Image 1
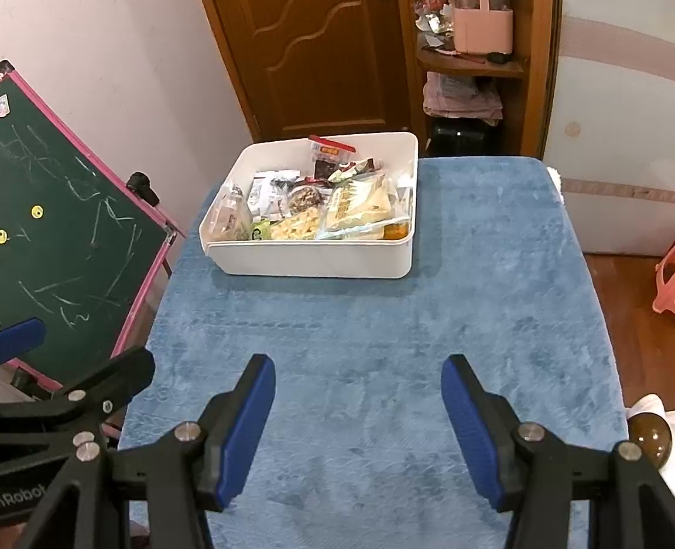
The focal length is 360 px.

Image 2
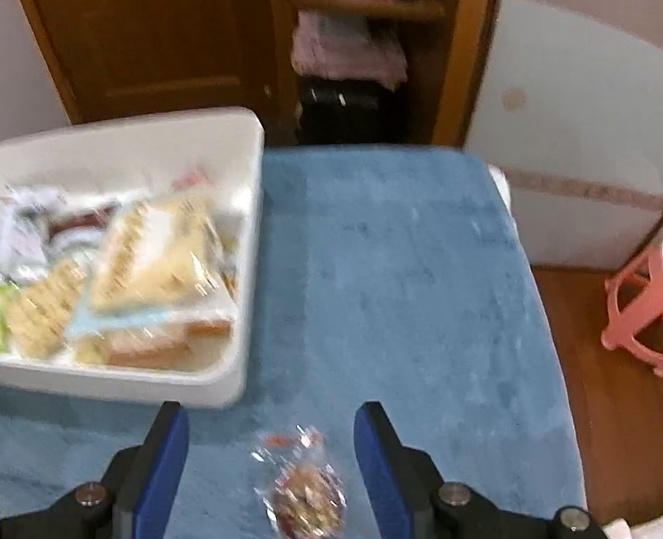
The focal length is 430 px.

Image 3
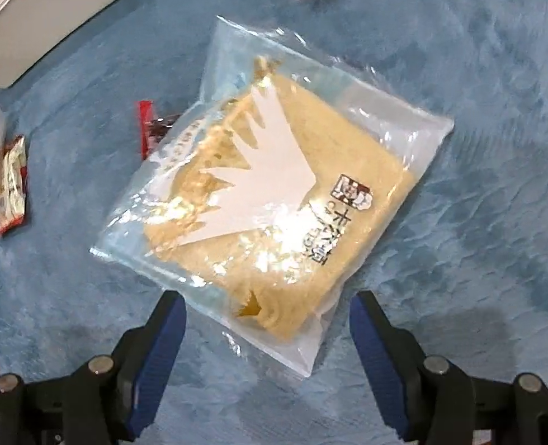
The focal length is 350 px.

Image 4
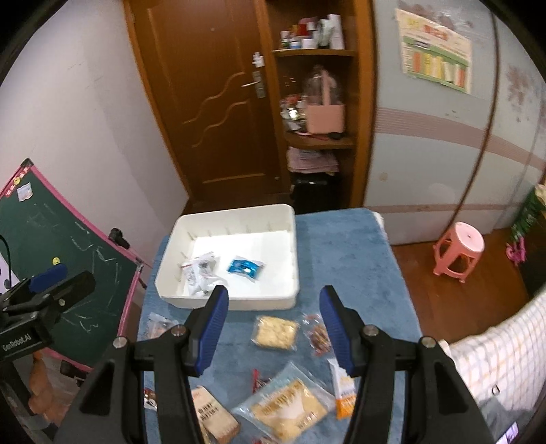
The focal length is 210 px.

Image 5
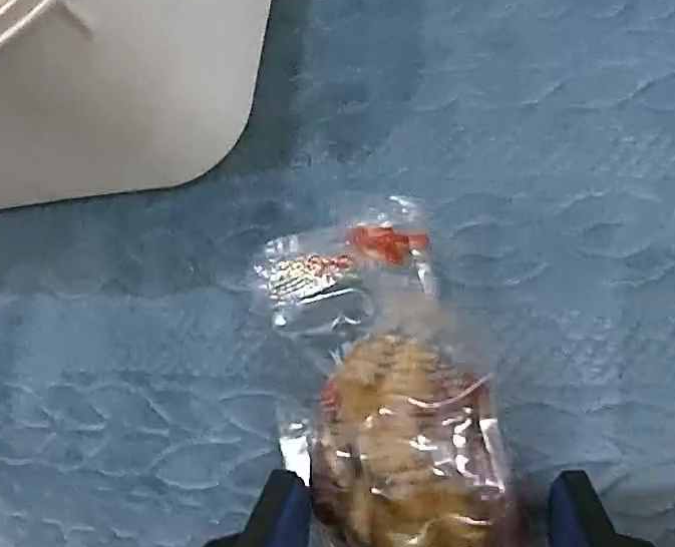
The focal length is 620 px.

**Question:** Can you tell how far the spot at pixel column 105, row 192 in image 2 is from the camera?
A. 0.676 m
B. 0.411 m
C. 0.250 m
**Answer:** B

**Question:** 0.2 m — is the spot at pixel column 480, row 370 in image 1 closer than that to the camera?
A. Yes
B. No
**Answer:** B

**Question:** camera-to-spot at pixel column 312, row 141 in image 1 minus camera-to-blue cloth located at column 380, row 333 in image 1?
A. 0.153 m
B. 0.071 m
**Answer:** A

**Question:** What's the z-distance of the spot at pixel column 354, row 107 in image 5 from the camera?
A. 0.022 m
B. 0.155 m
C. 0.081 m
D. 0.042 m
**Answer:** B

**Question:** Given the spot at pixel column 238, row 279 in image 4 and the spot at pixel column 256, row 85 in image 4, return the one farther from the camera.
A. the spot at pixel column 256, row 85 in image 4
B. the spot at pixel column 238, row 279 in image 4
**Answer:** A

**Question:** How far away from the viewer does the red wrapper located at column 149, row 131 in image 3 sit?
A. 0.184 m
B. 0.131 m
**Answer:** A

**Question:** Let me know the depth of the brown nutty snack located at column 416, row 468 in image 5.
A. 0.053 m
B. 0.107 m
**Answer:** B

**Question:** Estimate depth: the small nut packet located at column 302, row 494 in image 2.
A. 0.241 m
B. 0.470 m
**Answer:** A

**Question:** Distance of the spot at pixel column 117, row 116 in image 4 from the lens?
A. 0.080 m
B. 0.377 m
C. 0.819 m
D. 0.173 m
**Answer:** C

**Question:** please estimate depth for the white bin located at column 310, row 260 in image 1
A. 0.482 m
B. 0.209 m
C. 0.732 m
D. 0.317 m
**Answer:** A

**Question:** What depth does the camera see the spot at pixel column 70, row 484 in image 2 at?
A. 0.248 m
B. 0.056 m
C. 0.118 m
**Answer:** A

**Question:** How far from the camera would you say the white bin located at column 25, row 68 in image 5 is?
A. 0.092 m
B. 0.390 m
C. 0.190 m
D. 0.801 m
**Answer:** A

